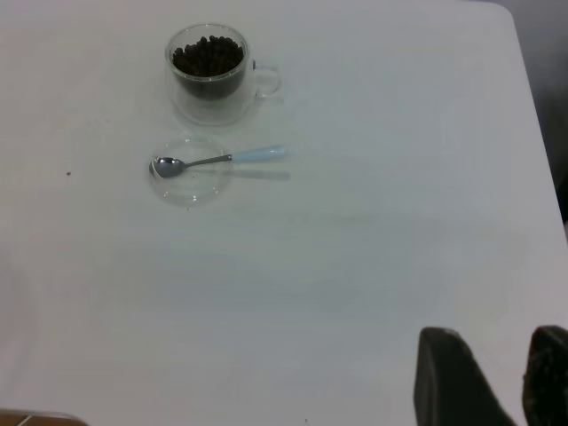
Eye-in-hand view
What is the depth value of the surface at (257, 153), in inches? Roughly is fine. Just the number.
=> 23
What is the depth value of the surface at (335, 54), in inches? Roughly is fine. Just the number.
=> 27
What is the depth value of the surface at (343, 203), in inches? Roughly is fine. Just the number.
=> 22
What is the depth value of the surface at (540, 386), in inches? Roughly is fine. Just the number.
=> 5
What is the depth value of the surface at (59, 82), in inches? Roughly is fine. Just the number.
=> 25
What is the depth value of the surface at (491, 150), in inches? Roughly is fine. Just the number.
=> 24
